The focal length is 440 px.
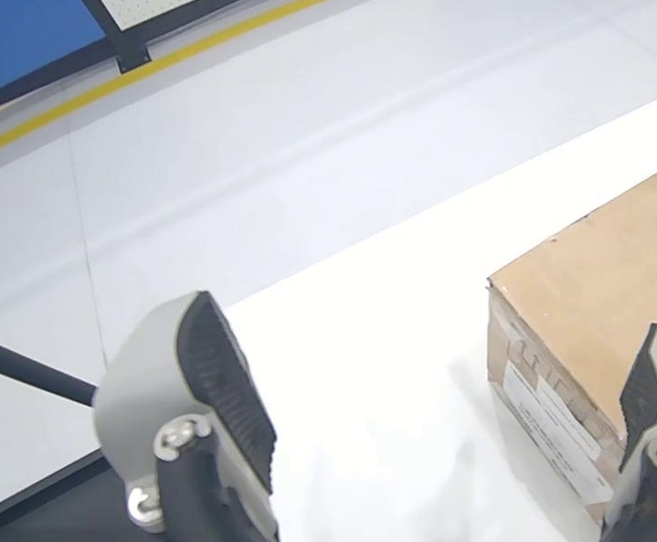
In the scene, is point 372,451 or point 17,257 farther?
point 17,257

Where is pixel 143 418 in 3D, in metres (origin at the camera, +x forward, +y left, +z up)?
(0.087, 0.034, -0.027)

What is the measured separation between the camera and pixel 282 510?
1.143 ft

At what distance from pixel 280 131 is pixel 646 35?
137.4cm

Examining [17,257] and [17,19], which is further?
[17,19]

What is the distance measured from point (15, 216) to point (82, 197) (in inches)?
10.32

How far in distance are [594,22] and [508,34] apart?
12.87 inches

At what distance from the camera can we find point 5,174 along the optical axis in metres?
1.96

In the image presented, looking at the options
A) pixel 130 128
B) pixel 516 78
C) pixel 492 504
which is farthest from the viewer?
pixel 130 128

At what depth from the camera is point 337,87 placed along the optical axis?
1693 mm

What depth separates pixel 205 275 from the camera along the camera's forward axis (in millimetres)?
1395

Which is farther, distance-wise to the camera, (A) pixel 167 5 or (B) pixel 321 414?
(A) pixel 167 5

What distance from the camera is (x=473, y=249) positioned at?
0.42 m

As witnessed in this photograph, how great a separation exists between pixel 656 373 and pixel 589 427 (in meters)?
0.12

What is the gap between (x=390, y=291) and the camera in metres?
0.42

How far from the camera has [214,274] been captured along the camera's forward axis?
1.39m

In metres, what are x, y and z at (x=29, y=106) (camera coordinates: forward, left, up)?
(2.178, 1.265, 0.697)

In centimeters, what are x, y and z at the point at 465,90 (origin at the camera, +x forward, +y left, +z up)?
(150.4, -47.1, 63.5)

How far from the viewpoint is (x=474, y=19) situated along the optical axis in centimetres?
170.1

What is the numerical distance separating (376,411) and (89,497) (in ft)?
1.70

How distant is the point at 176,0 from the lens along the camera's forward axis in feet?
6.74

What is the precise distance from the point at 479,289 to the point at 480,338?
0.166 feet

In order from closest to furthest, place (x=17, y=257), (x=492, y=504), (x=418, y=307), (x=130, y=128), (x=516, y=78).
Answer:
(x=492, y=504) < (x=418, y=307) < (x=516, y=78) < (x=17, y=257) < (x=130, y=128)
